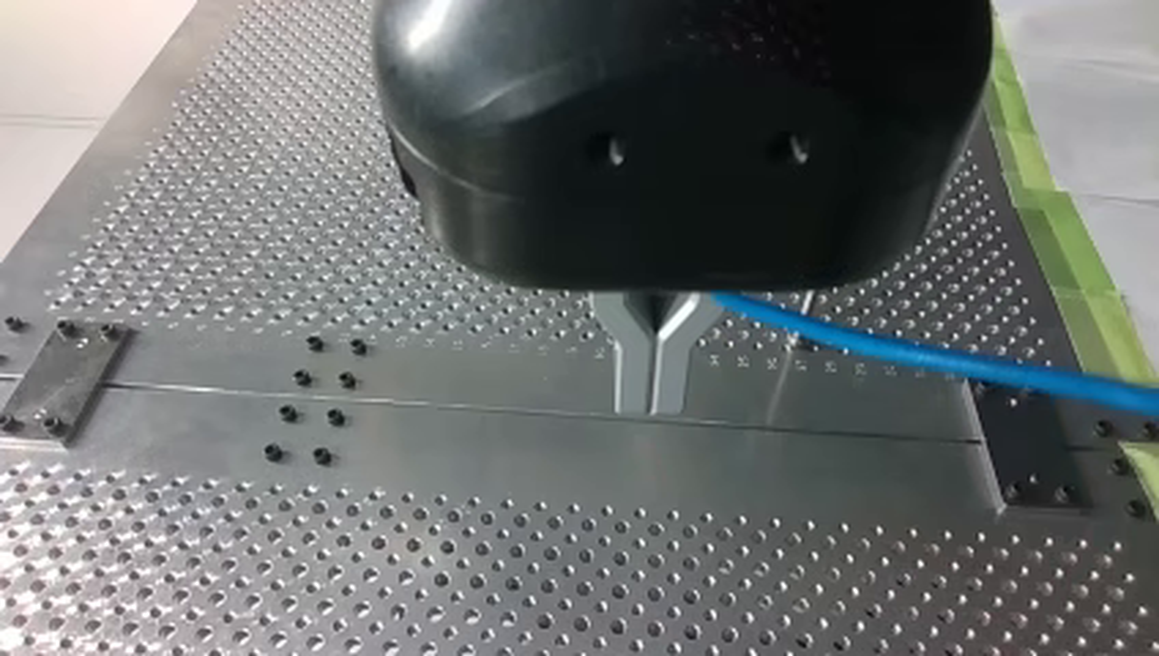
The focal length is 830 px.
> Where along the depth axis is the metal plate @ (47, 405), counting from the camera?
~0.533 m
